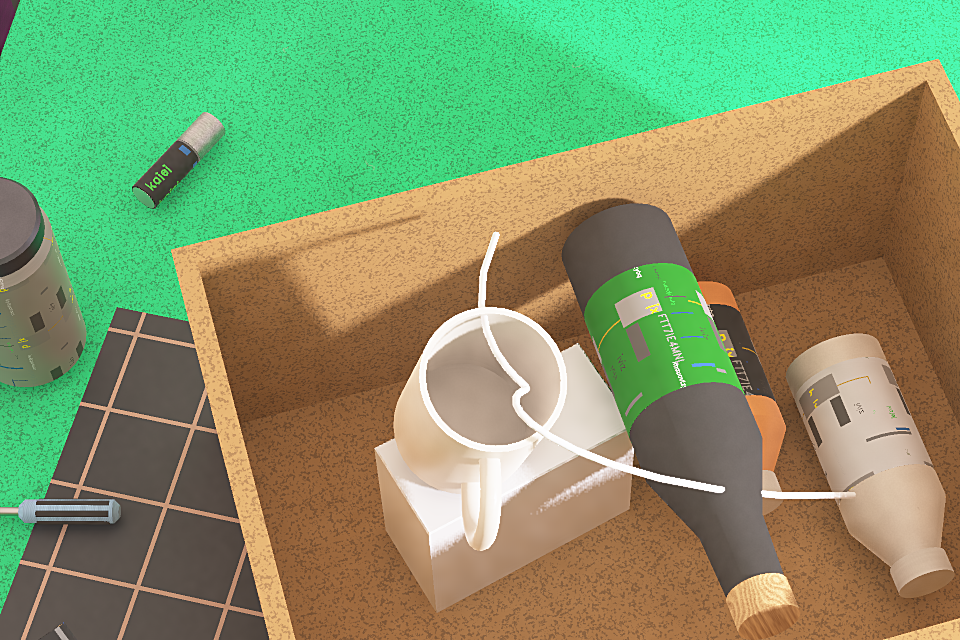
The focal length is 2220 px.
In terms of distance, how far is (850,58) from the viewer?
1.35 m

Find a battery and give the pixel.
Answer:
(178, 160)

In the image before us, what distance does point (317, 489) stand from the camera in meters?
1.20

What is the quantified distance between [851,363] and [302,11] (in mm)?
425

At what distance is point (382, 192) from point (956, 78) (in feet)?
1.16

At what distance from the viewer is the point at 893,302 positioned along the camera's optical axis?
1.25 metres

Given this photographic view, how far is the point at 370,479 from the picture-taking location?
3.954 feet

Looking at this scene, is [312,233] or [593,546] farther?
[593,546]

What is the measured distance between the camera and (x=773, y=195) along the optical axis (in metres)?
1.18

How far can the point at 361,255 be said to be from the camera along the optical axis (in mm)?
1117

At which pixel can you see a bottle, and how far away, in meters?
(874, 458), 1.146 meters

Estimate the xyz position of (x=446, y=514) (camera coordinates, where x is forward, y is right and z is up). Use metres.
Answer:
(1.087, -0.016, -0.095)

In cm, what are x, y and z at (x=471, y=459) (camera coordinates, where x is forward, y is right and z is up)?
(102.3, -0.4, -6.4)

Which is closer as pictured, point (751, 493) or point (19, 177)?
point (751, 493)

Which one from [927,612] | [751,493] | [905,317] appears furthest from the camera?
[905,317]

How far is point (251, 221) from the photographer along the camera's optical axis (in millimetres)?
1298

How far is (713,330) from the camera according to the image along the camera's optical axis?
1.09 m

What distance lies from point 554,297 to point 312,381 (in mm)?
139

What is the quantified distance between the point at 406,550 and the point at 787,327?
10.10 inches
